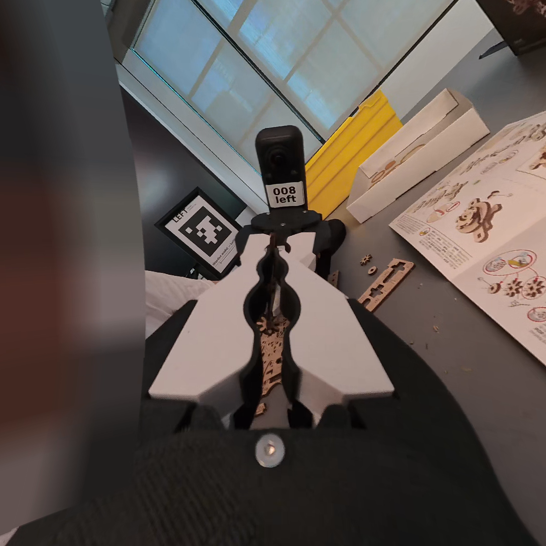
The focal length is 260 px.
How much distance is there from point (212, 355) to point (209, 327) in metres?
0.011

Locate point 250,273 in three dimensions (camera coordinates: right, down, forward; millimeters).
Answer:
(-10, 0, 111)

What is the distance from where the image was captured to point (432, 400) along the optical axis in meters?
0.063

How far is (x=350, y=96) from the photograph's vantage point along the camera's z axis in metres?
2.514

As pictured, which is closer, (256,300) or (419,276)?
(256,300)

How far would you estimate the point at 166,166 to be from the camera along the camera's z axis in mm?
1506

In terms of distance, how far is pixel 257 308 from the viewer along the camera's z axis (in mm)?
106

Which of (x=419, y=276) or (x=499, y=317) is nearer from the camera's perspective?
(x=499, y=317)

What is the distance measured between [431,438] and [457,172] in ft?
0.935

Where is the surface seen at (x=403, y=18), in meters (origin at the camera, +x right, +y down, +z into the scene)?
(1.124, -2.198, 2.208)

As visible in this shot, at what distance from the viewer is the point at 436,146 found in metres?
0.289

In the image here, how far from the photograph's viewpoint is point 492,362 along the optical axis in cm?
12.3

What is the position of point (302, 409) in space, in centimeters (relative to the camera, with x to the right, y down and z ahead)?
(2.3, 10.8, 20.4)

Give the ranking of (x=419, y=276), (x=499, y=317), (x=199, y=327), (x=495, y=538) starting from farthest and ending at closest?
1. (x=419, y=276)
2. (x=499, y=317)
3. (x=199, y=327)
4. (x=495, y=538)

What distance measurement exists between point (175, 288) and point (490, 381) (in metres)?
0.414

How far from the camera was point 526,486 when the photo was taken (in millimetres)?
89

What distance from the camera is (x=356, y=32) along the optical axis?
229.7 cm

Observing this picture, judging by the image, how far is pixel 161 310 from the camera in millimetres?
409

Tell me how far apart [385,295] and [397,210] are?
150 millimetres

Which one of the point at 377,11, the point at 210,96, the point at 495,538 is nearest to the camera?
the point at 495,538

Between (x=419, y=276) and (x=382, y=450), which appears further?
(x=419, y=276)

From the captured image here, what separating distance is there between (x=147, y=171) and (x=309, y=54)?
203.3cm

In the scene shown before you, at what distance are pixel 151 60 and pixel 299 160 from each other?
3.404 metres
